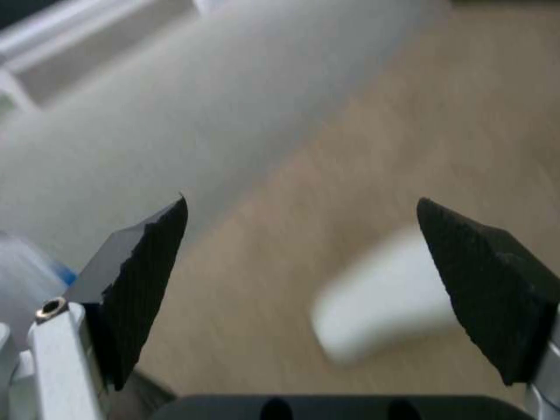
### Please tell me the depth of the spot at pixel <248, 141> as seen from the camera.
The camera is 35.8 inches from the spot at pixel <248, 141>.

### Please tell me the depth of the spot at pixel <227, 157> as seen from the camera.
The camera is 35.1 inches from the spot at pixel <227, 157>.

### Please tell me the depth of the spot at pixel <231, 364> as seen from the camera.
The camera is 18.7 inches from the spot at pixel <231, 364>.

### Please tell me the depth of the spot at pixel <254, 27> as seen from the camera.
The camera is 64.7 inches from the spot at pixel <254, 27>.

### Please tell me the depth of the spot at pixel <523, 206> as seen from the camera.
The camera is 19.1 inches from the spot at pixel <523, 206>.

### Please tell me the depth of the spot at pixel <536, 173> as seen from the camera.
The camera is 20.3 inches from the spot at pixel <536, 173>.

